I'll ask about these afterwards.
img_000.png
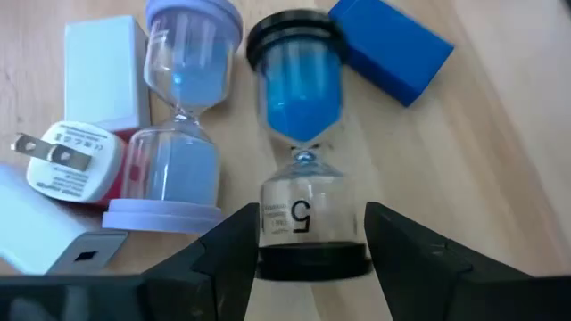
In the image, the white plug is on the left.
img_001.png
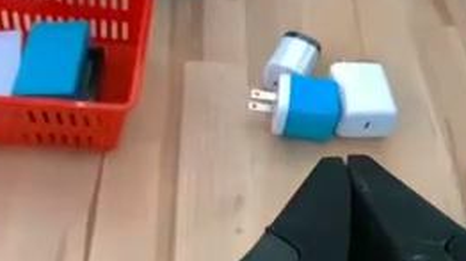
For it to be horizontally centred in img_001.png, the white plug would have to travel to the left.
